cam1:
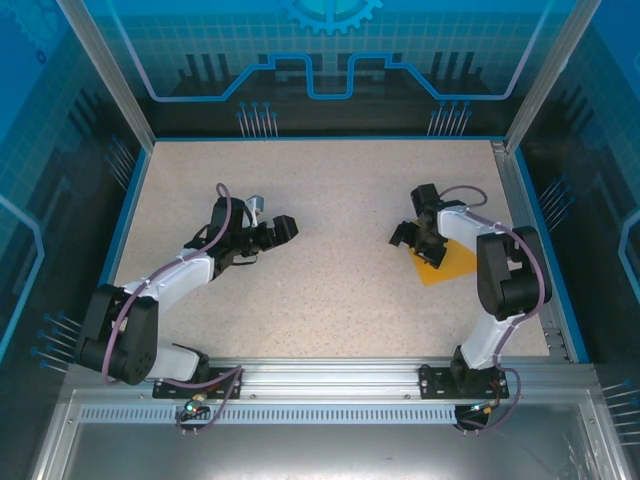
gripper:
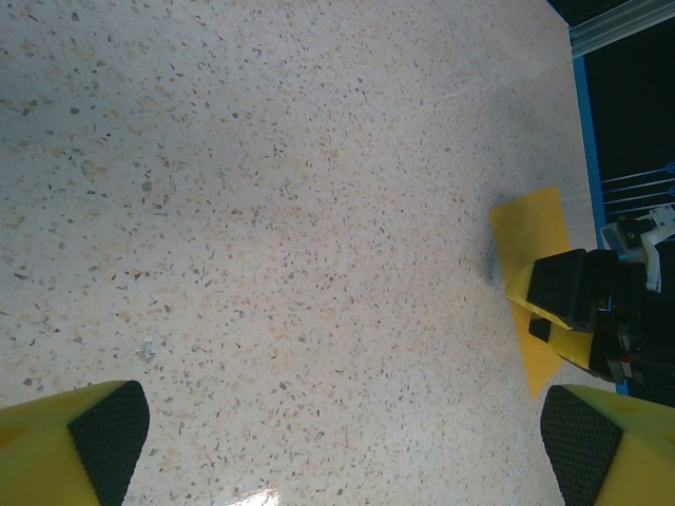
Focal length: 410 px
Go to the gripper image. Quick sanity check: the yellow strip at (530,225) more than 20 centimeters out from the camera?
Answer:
Yes
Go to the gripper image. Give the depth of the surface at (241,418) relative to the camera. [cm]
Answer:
19.7 centimeters
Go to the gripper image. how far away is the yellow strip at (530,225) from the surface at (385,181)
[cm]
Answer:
24.1 centimeters
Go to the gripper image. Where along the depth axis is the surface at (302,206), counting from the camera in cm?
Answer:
23.8 centimeters
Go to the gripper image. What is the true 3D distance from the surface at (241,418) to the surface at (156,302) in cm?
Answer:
7.0 centimeters
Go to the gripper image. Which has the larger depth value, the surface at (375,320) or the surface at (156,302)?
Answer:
The surface at (375,320)
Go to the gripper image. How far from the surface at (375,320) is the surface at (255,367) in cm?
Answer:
9.2 centimeters
